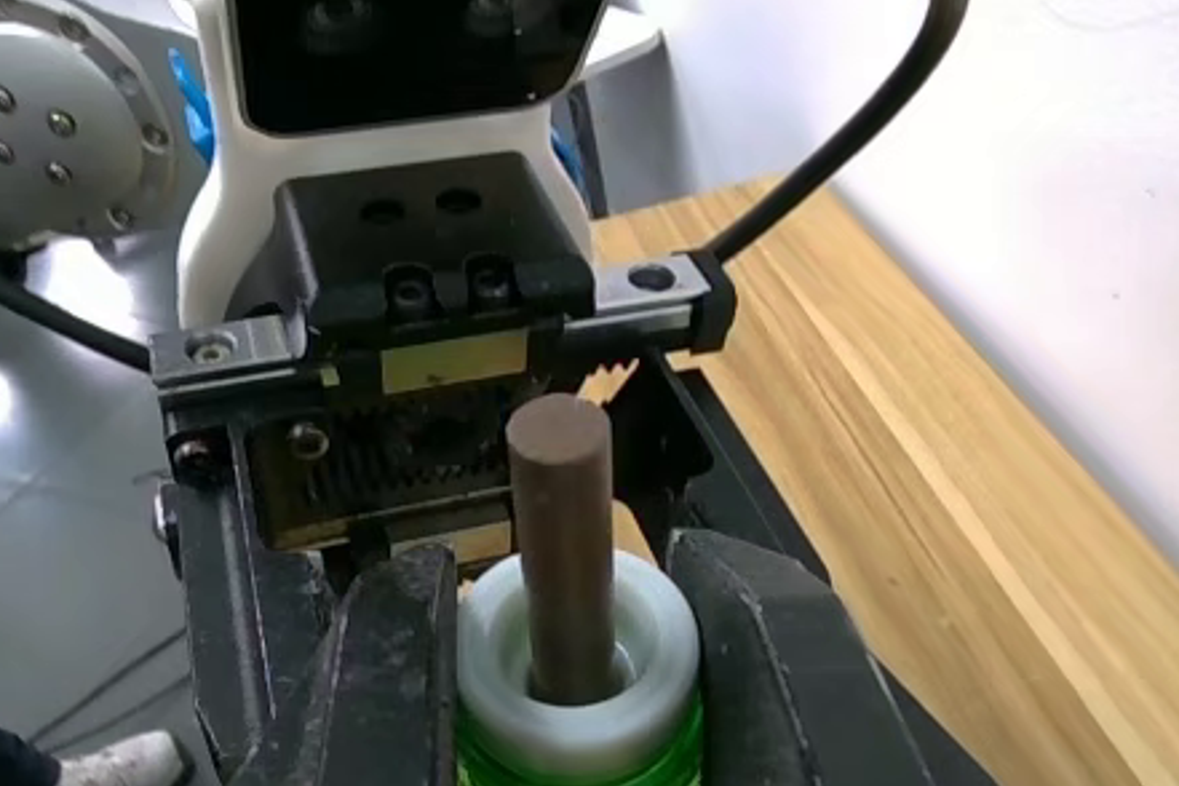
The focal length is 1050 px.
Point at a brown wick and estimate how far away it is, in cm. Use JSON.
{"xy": [565, 549], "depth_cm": 7.7}
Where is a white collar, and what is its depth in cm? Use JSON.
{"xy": [578, 741], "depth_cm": 8.1}
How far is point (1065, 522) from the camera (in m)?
0.405
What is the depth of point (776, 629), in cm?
7.6
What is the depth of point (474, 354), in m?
0.132
